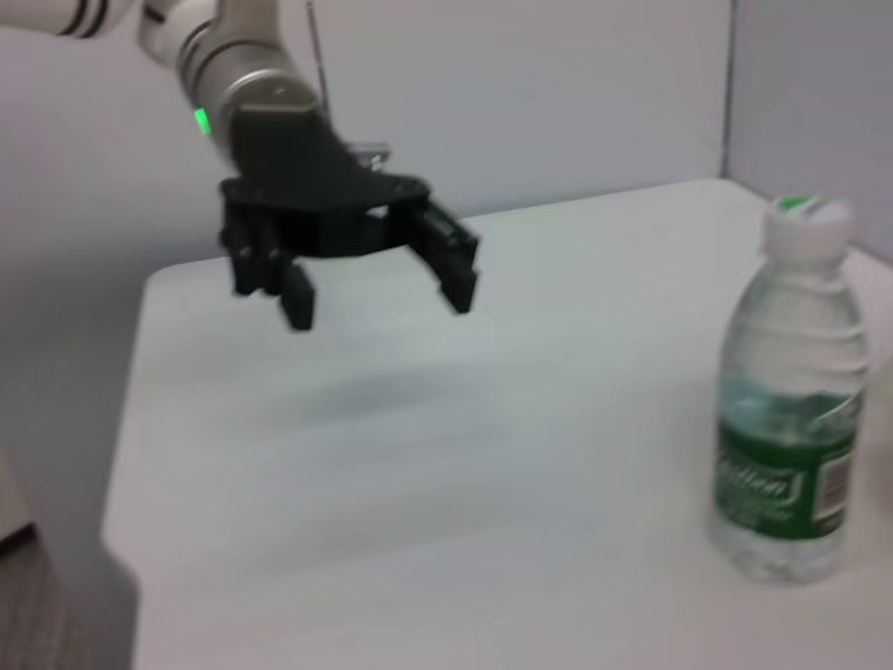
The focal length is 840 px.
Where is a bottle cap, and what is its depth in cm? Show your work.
Pixel: (807, 231)
Endpoints: (808, 196), (808, 263)
Size in the image = 263 − 196 = 67 px
True size ≈ 2.8 cm
Depth = focal length × true size ÷ size in the image = 840 × 2.8 ÷ 67 = 35.1 cm
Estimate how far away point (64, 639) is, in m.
1.389
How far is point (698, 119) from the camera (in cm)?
87.0
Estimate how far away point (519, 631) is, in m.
0.382
